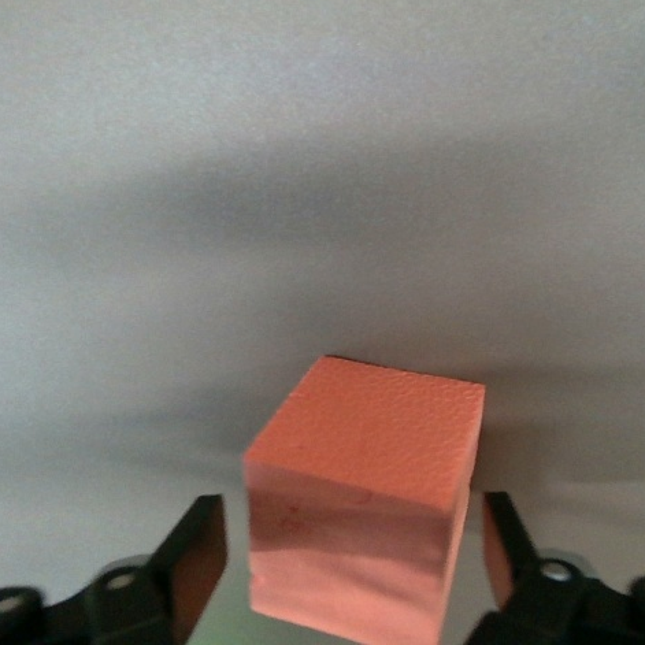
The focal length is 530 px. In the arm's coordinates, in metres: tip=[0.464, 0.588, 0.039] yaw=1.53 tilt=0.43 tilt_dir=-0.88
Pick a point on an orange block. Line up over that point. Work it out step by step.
Orange block: pixel (360, 466)
Spot straight below the gripper: (354, 511)
Offset right in the picture ≈ 0.008 m
Offset up in the picture ≈ 0.029 m
Picture right, in the arm's axes = (cos(yaw), sin(yaw)) = (cos(1.53), sin(1.53)) = (0.041, 0.999)
Picture up, in the arm's axes = (-sin(yaw), cos(yaw)) = (-0.999, 0.041)
Move = offset right × picture right + offset up × picture up = 0.008 × (0.041, 0.999) + 0.029 × (-0.999, 0.041) = (-0.029, 0.009) m
New position = tip + move = (0.464, 0.588) + (-0.029, 0.009) = (0.435, 0.597) m
Distance to move = √((-0.029)² + 0.009²) = 0.030 m
Lined up before moving (within 0.02 m)? 0.030 ≥ 0.02, so no
